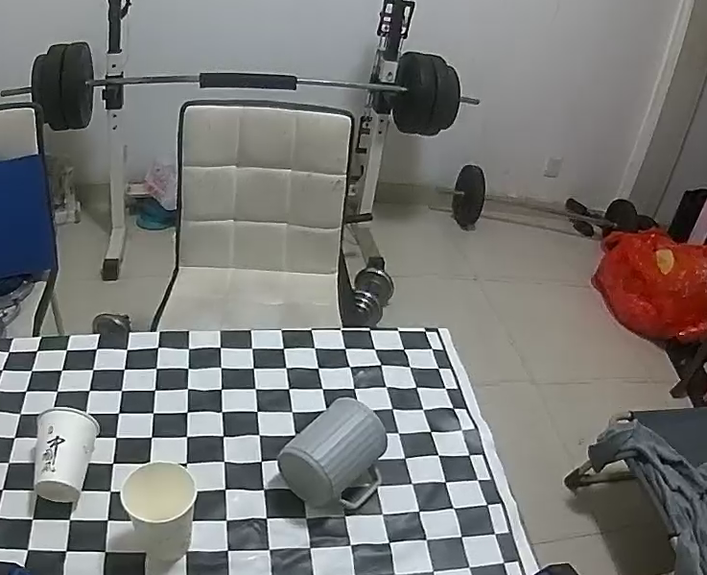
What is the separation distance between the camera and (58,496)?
1.813 ft

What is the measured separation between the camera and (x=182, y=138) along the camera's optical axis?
50.95 inches

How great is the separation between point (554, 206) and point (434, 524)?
2.69 metres

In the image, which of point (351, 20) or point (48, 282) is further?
point (351, 20)

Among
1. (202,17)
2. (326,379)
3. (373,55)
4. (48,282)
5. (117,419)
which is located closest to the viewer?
(117,419)

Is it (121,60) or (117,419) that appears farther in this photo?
(121,60)

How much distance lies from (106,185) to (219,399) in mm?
1993

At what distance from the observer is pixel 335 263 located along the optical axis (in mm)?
1489

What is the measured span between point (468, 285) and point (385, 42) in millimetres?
1003

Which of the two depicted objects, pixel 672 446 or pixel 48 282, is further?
pixel 672 446

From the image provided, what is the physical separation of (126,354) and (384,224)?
1975 millimetres

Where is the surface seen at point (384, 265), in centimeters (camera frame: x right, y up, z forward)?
(11.8, 8.6, 228.0)

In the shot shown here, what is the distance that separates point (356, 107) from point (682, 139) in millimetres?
1827

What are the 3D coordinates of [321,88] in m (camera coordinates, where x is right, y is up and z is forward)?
(-0.110, 0.815, 2.329)

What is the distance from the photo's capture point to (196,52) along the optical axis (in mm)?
2185

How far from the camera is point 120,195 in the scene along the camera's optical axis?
2232 mm

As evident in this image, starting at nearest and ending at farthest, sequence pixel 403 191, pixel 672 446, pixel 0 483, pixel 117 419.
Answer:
pixel 0 483
pixel 117 419
pixel 672 446
pixel 403 191

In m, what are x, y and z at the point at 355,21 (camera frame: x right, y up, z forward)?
(0.035, 1.100, 2.271)

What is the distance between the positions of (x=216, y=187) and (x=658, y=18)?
242.9 cm

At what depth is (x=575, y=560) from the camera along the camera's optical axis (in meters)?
1.42

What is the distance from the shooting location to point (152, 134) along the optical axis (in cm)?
229.5

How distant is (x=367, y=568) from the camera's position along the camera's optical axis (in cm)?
57.4

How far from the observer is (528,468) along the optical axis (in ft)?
5.44
